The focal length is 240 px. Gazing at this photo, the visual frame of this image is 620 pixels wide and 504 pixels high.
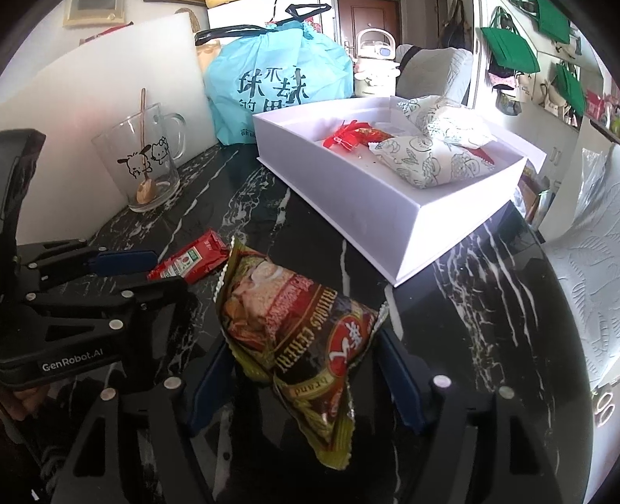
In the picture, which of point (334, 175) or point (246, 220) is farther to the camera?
point (246, 220)

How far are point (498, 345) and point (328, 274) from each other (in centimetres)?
12.4

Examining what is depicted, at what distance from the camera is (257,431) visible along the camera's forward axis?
0.303 feet

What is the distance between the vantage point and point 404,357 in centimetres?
8.5

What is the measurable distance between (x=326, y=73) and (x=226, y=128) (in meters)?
0.157

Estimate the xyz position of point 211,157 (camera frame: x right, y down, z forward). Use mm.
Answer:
(-142, -139, 312)

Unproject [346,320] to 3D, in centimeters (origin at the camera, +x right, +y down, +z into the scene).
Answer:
(1.4, 2.6, 9.1)

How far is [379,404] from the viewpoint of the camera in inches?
3.89

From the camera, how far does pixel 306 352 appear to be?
81 mm

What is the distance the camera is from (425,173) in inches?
7.23

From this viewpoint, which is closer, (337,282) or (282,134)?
(337,282)

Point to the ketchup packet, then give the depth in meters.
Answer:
(194,260), 0.161 meters

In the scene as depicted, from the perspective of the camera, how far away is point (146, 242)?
195 mm

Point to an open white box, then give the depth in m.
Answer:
[348,208], 0.158 m

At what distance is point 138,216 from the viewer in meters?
0.229

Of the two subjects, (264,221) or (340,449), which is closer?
(340,449)

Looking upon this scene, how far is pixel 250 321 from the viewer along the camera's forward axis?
8.9cm

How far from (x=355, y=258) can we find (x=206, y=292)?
0.344 feet

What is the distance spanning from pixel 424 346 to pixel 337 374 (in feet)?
0.220
